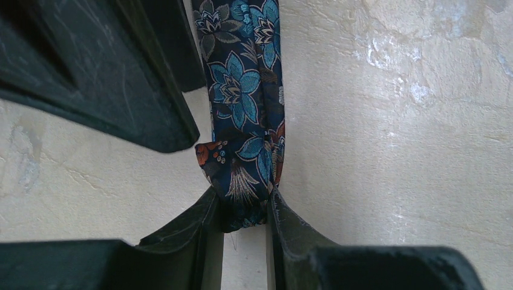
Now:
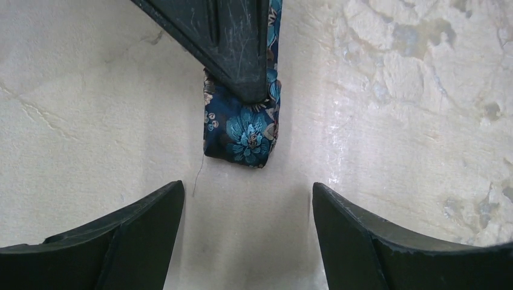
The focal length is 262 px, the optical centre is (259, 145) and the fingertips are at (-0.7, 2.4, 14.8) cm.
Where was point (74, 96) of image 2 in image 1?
[104, 157]
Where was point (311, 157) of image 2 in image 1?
[341, 185]
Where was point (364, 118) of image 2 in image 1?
[401, 129]
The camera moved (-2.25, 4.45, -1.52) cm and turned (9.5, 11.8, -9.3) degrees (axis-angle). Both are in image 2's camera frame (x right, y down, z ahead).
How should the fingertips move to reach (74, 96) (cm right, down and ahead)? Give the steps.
In image 1: (104, 157)
Lens distortion: small
Without the rotation = (104, 157) rotated by (-9.5, -11.8, 9.3) degrees = (13, 172)
Shift in y = 172 - 96 = 76 px
Pixels from centre = 172 - 145 = 27 px
Depth = (focal length * move down - pixels from centre * move ahead) / shift = (262 * 4.45 - 27 * (-1.52)) / 76 = (1165.9 - (-41.04)) / 76 = 1206.94 / 76 = 15.9 cm
Right of the camera: about -11.4 cm
Down from the camera: about -3.0 cm
From the fingertips = (right, down, depth) - fingertips = (-11.4, -3.0, 15.9) - (-0.7, 2.4, 14.8) = (-10.7, -5.4, 1.1) cm
Between the fingers? no
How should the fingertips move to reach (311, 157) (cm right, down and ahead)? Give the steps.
In image 1: (341, 185)
Lens distortion: small
Without the rotation = (341, 185) rotated by (-9.5, -11.8, 9.3) degrees = (276, 237)
Shift in y = 237 - 157 = 80 px
Pixels from centre = 237 - 145 = 92 px
Depth = (focal length * move down - pixels from centre * move ahead) / shift = (262 * 4.45 - 92 * (-1.52)) / 80 = (1165.9 - (-139.84)) / 80 = 1305.74 / 80 = 16.3 cm
Right of the camera = (x - centre x) * depth / focal length = (311 - 259) * 16.3 / 262 = 3.2 cm
Down from the camera = (y - centre y) * depth / focal length = (157 - 145) * 16.3 / 262 = 0.7 cm
From the fingertips = (right, down, depth) - fingertips = (3.2, 0.7, 16.3) - (-0.7, 2.4, 14.8) = (3.9, -1.7, 1.5) cm
Between the fingers? no
